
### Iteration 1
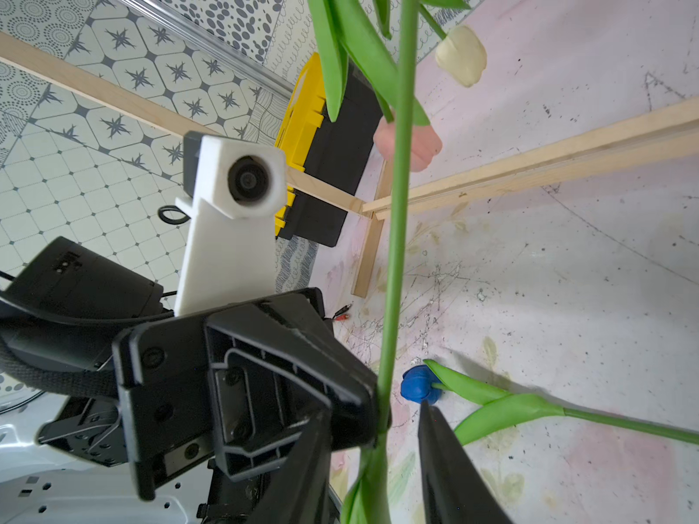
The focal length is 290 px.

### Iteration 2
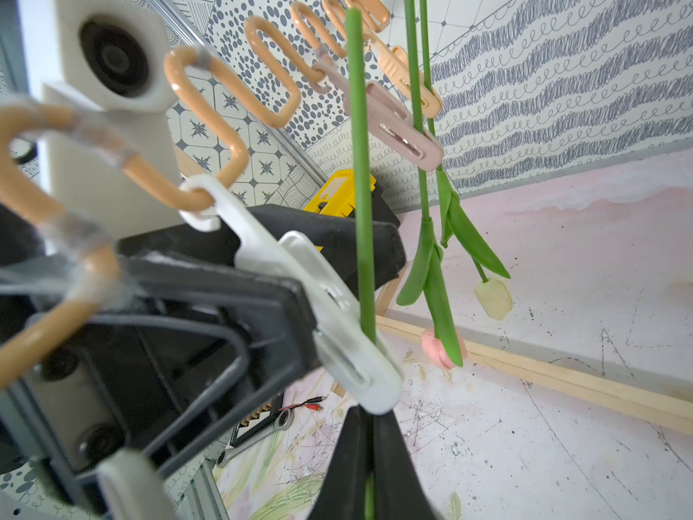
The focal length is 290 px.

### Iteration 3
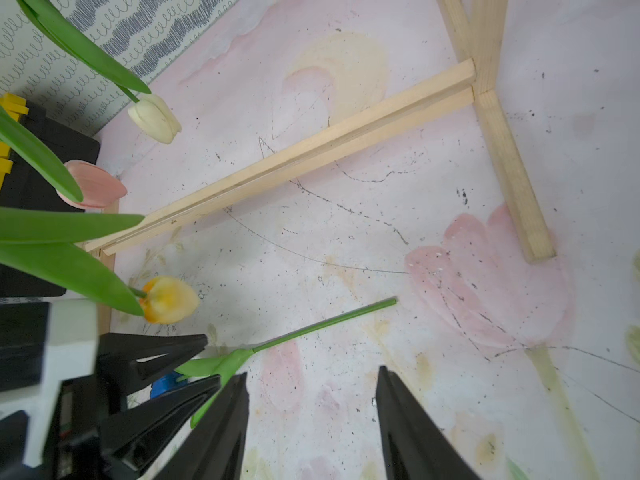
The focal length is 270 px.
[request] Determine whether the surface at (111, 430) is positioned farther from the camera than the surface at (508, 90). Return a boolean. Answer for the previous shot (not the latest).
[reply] false

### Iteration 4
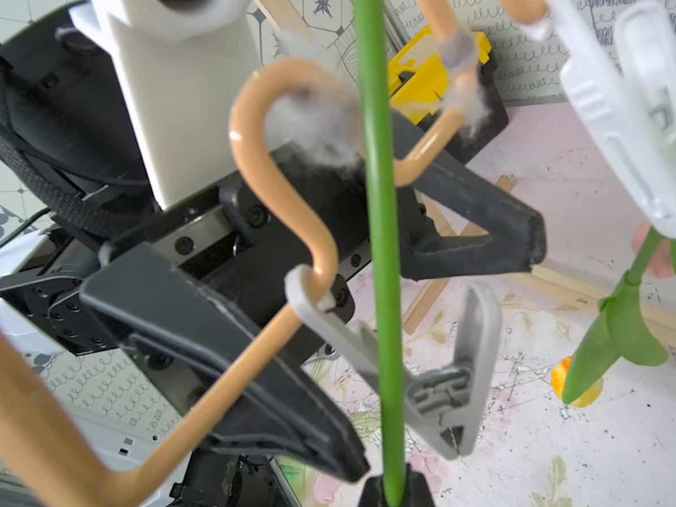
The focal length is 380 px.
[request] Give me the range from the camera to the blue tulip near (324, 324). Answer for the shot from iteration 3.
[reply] roughly 0.265 m
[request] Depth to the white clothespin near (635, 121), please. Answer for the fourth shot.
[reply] roughly 0.087 m
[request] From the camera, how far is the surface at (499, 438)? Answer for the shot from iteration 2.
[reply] roughly 0.317 m
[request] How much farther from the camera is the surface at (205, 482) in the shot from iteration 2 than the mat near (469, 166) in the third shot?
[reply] 0.431 m
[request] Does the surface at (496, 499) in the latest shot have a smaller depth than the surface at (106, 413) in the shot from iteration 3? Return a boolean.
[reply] false
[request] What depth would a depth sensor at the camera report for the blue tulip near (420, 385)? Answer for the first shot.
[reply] roughly 0.288 m
